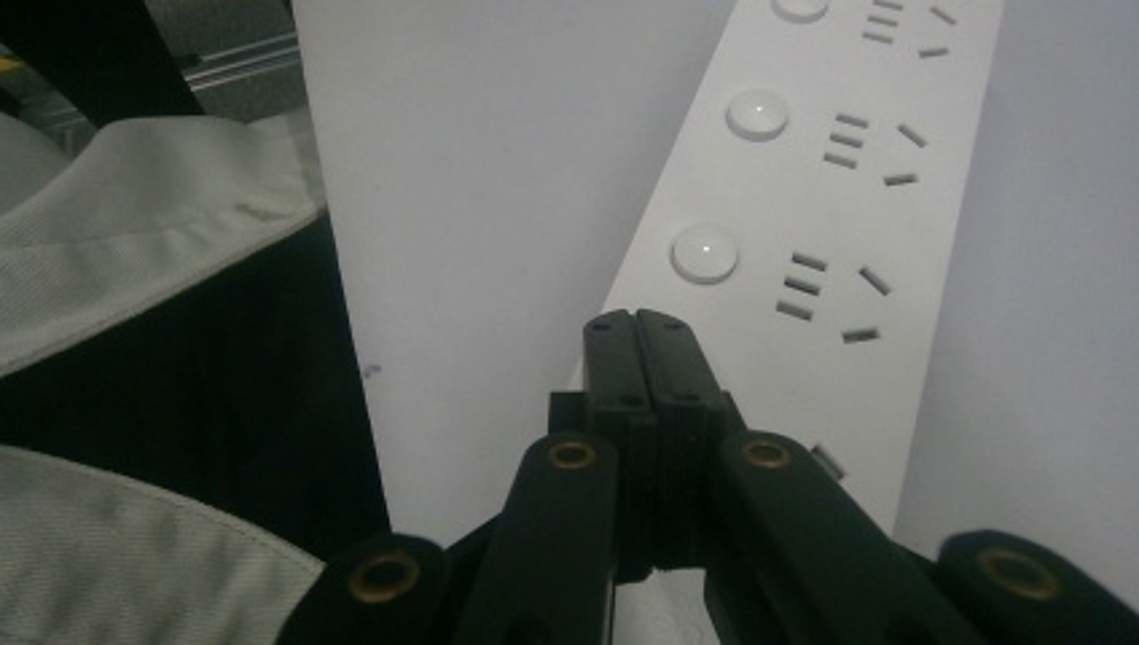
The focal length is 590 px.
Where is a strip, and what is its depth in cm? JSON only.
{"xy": [807, 202], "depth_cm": 13.8}
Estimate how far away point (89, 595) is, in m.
0.14
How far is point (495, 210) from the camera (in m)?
0.18
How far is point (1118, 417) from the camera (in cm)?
14.5
